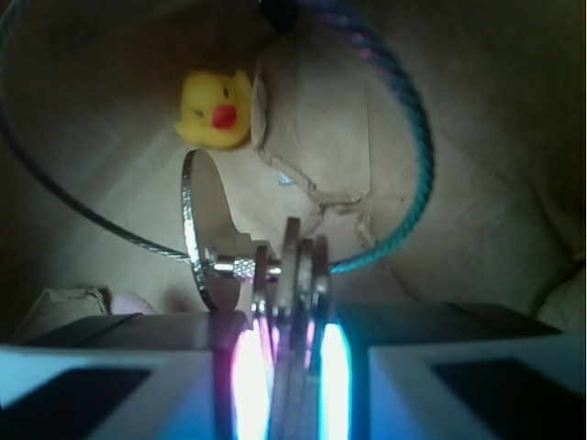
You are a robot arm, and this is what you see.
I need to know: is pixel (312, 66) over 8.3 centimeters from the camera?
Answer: Yes.
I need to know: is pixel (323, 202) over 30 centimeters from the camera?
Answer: No.
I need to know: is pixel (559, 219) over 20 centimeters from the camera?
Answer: No.
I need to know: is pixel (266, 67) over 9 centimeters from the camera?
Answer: Yes.
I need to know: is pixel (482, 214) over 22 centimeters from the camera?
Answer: No.
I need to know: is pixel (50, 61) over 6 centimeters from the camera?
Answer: Yes.
